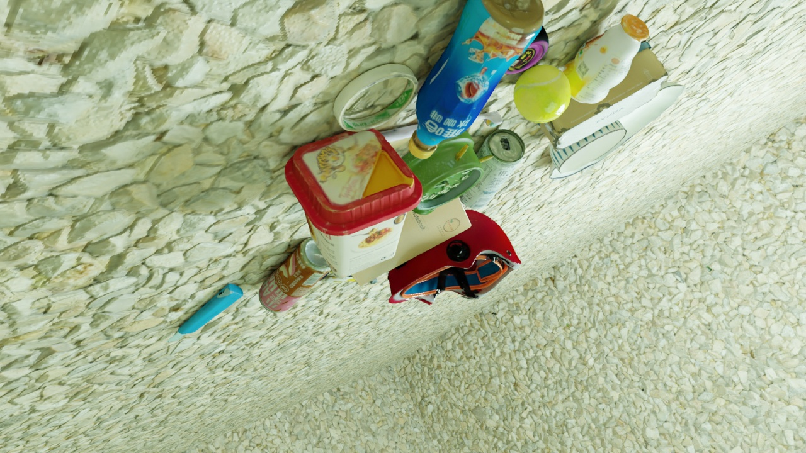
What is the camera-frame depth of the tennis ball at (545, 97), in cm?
67.0
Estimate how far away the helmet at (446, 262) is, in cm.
103.5
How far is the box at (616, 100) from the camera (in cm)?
80.2
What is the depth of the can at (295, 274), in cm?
86.4
